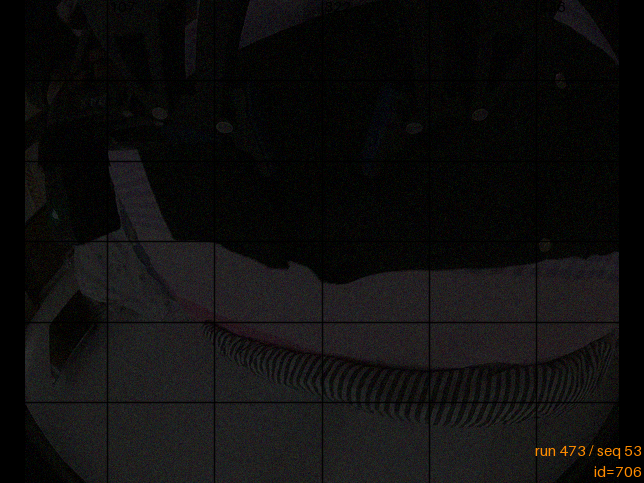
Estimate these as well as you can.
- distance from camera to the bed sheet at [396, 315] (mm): 261
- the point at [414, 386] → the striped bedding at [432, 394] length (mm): 36
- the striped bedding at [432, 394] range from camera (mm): 262
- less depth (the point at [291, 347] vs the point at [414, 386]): point at [414, 386]
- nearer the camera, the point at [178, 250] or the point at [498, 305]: point at [498, 305]
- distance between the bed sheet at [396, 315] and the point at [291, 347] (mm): 287
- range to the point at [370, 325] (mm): 293
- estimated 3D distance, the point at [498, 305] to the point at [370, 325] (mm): 174
